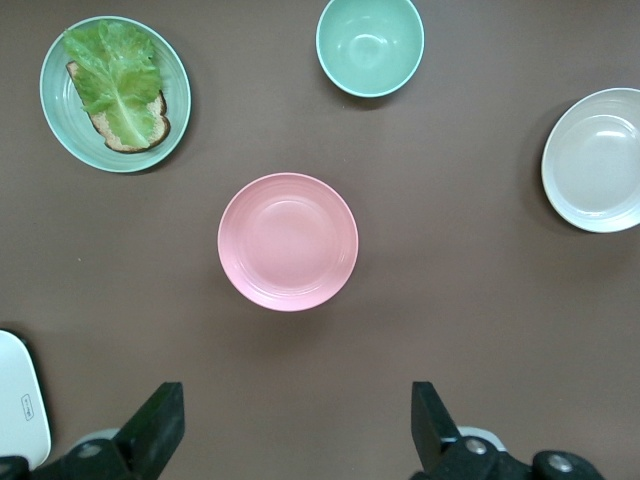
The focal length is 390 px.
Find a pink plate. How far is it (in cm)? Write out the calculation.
Position in the image: (288, 241)
Edges: (217, 242), (358, 242)
Apparent size = 358 - 217 = 141 px
Physical size: about 19.7 cm
Depth = focal length * physical size / apparent size = 390 * 19.7 / 141 = 54.5 cm
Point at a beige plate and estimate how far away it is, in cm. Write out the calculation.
Position in the image: (597, 160)
Edges: (590, 94), (590, 231)
Apparent size = 231 - 94 = 137 px
Physical size: about 18.8 cm
Depth = focal length * physical size / apparent size = 390 * 18.8 / 137 = 53.5 cm
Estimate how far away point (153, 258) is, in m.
0.57
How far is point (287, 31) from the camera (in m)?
0.52
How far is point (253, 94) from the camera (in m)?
0.54
